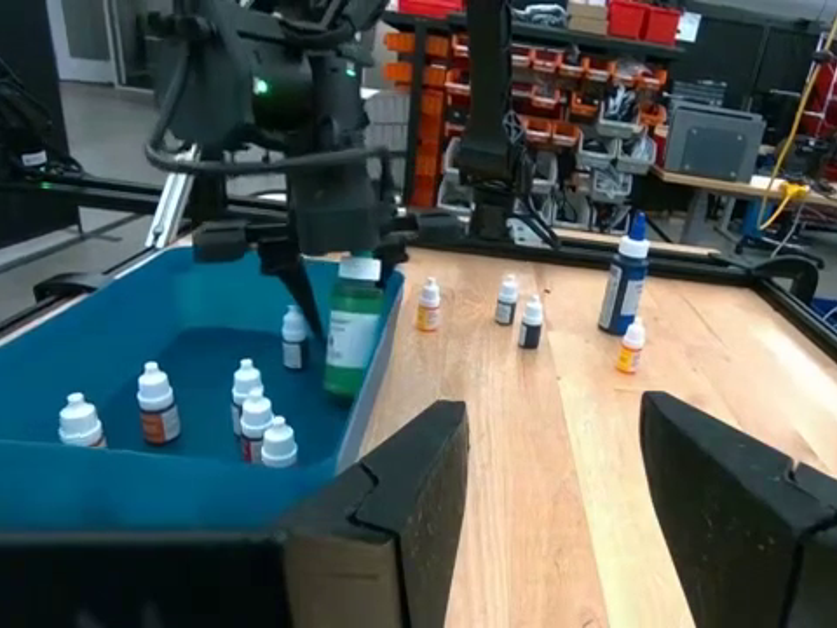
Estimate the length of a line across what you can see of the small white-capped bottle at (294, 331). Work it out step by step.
Physical size: about 4.7 cm
Edge pixels: (294, 306), (294, 368)
Apparent size = 368 - 306 = 62 px
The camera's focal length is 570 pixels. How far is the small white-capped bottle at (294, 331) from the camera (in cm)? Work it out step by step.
Depth = focal length * physical size / apparent size = 570 * 4.7 / 62 = 43.2 cm
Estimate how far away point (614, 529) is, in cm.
31.5
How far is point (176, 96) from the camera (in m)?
0.289
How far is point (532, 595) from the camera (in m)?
0.267
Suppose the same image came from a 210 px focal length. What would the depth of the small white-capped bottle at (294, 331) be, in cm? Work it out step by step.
Depth = focal length * physical size / apparent size = 210 * 4.7 / 62 = 15.9 cm
